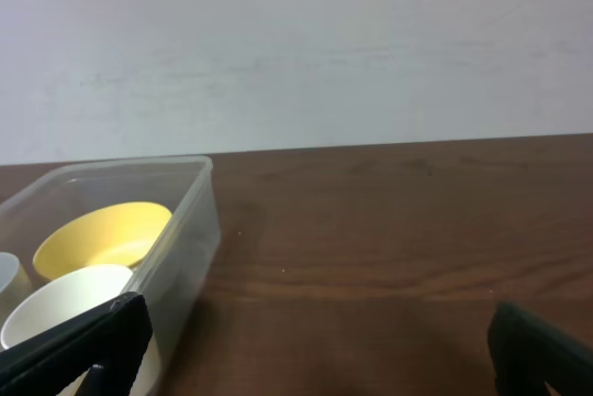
Q: In the approach direction, what's the distance between the fingertips and the container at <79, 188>? Answer in inches. Leave out the unit.
A: 11.0
Q: Fingertips: closer than 30 inches to the yellow bowl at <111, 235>?
A: Yes
Q: Still short of the cup at <11, 289> after the jaws advance 10 inches straight ahead?
A: No
Q: In this wrist-cam shot, is the container right of the fingers?
A: No
Q: Relative to the TCP, is the cup at <11, 289> off to the right?
A: No
